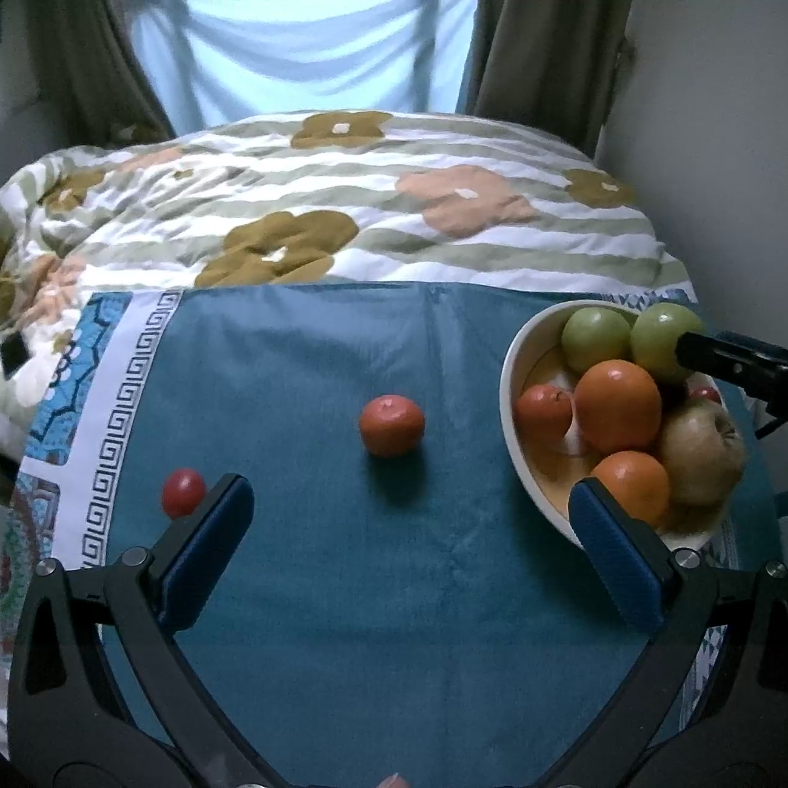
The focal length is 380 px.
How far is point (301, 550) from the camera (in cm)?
18.9
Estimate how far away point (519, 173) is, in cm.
80.4
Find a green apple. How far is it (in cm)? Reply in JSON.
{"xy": [661, 339], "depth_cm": 19.2}
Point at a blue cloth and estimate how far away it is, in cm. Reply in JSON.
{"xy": [318, 575], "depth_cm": 18.2}
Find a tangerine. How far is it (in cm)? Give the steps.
Pixel: (392, 425)
Edge pixels: (360, 433), (424, 417)
Apparent size = √((424 − 360)² + (433 − 417)²) = 66 px
Physical size ≈ 3.8 cm
Distance from the camera = focal length × physical size / apparent size = 380 × 3.8 / 66 = 21.9 cm
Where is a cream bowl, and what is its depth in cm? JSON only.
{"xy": [515, 388], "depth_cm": 23.0}
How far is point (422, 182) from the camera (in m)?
0.733
